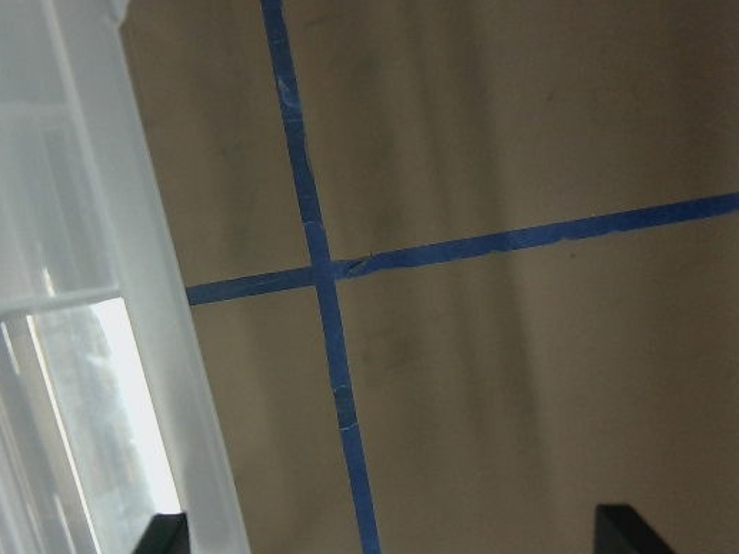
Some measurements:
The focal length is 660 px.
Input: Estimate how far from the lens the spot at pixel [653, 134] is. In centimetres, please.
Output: Approximately 33 cm.
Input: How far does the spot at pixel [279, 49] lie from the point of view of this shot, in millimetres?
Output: Close to 314 mm.
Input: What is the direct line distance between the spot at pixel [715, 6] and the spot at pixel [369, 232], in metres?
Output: It comes to 0.19 m.
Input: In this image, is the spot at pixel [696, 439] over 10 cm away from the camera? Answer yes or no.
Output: Yes
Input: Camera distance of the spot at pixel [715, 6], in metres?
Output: I'd estimate 0.32 m.
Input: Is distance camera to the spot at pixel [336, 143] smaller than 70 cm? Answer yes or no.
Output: Yes
